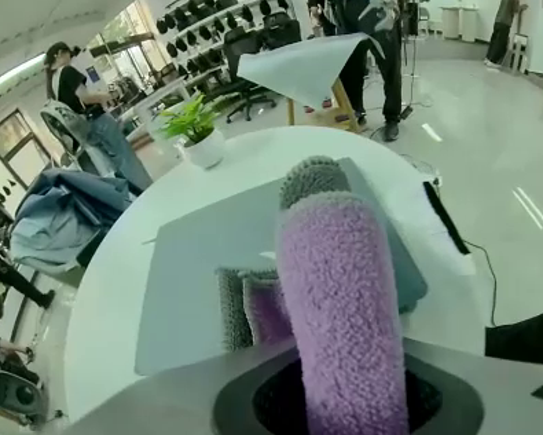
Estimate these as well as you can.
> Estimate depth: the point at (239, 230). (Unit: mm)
around 184 millimetres
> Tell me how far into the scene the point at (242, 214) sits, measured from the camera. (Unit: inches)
around 7.8 inches
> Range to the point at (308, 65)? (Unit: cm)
around 70.5 centimetres
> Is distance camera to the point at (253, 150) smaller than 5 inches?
no
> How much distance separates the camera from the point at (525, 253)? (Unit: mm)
around 461 millimetres
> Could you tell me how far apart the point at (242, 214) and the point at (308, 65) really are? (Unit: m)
around 0.785 metres
